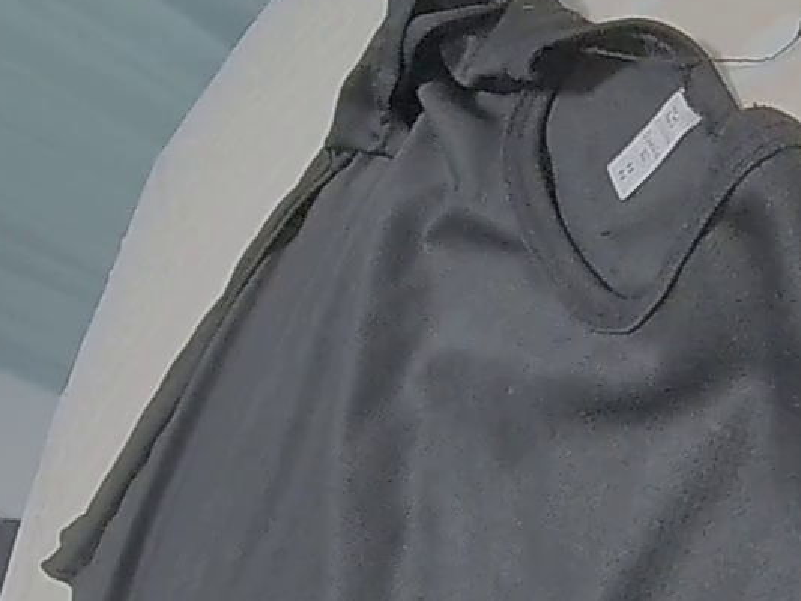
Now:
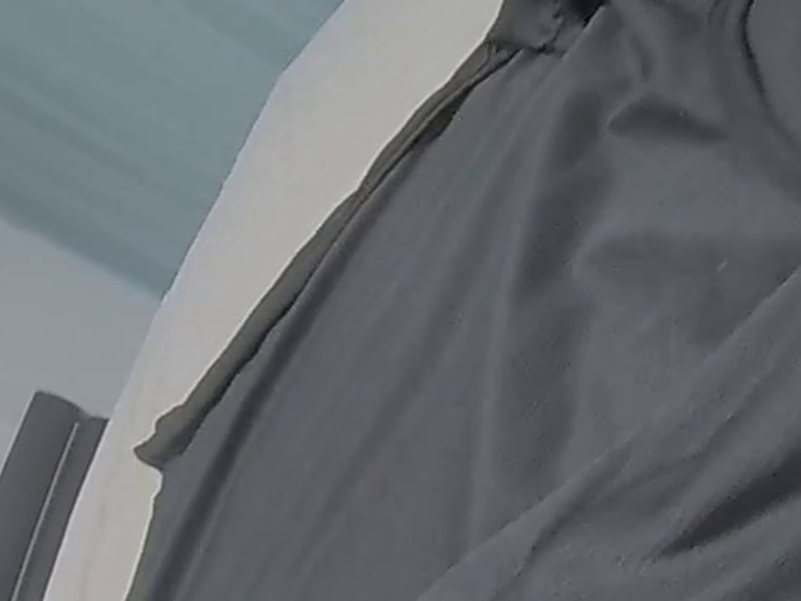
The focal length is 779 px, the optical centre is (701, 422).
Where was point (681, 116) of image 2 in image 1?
[485, 228]
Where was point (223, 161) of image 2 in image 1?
[112, 247]
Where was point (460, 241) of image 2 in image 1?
[309, 355]
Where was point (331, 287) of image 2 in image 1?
[206, 396]
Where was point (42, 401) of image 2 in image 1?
out of view
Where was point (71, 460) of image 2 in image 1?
out of view
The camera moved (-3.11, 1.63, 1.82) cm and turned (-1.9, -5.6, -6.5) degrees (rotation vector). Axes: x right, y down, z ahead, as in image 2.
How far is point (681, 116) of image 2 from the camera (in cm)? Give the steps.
Same point in image 1: (485, 228)
Lens distortion: too large to triangulate
Depth ≈ 22.0 cm
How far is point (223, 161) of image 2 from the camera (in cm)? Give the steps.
Same point in image 1: (112, 247)
Lens distortion: too large to triangulate
Depth ≈ 193.2 cm
